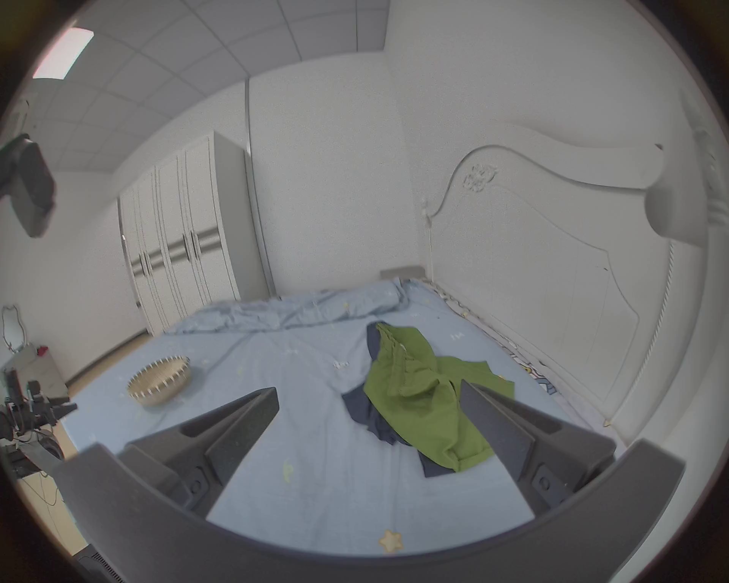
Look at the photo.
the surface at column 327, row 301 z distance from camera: 103.1 centimeters
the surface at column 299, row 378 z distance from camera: 55.5 centimeters
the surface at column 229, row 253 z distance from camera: 139.9 centimeters
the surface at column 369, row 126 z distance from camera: 154.8 centimeters
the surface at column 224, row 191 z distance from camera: 131.8 centimeters
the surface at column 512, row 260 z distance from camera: 50.5 centimeters
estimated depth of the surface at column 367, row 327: 79.5 centimeters
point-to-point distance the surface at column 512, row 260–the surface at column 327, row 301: 84.2 centimeters
